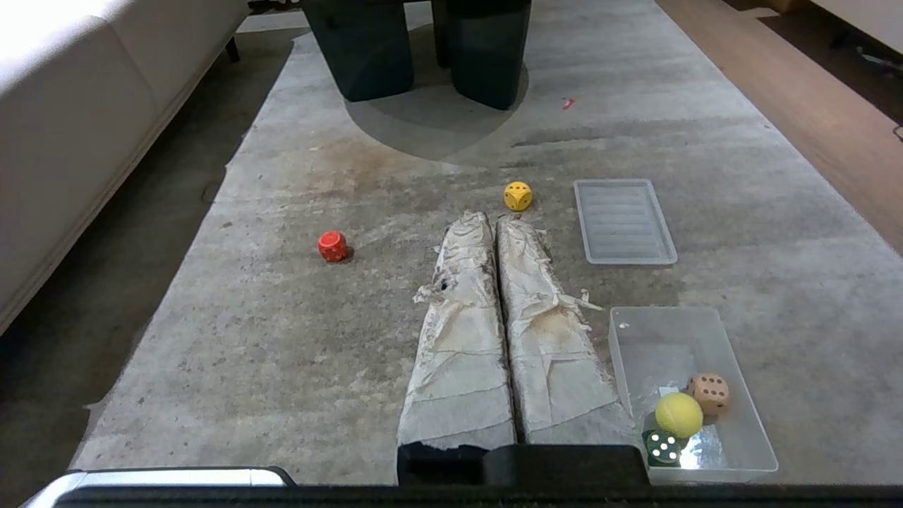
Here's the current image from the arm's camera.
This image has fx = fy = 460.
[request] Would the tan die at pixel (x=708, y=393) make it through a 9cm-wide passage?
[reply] Yes
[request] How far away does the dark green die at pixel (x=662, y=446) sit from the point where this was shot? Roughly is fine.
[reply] Roughly 65cm from the viewpoint.
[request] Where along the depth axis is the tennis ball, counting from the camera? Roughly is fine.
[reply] Looks like 68cm.
